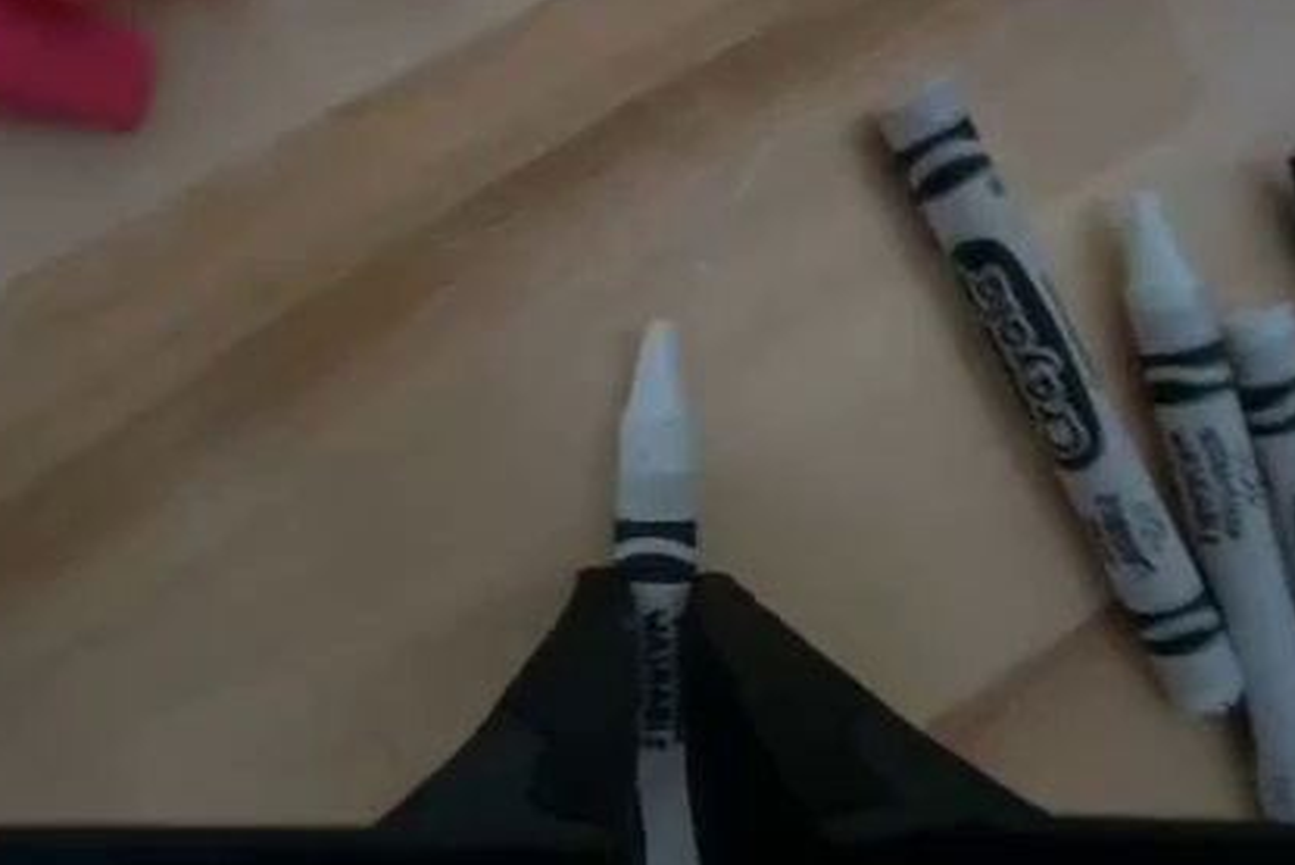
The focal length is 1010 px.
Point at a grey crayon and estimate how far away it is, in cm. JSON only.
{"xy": [975, 220], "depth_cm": 10.4}
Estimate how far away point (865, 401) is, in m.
0.11
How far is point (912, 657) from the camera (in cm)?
10.9
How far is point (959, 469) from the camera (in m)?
0.11
